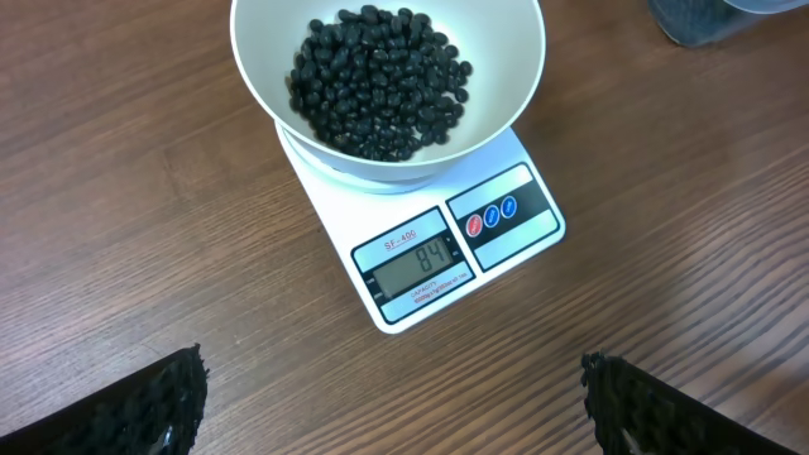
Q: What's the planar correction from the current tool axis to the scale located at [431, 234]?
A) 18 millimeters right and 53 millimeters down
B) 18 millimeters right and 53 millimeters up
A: A
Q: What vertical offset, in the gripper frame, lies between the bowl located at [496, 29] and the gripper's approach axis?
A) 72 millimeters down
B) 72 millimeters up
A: B
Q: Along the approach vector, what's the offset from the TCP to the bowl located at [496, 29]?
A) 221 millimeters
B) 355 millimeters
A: A
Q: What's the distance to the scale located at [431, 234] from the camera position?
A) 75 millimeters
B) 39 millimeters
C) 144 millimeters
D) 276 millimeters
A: D
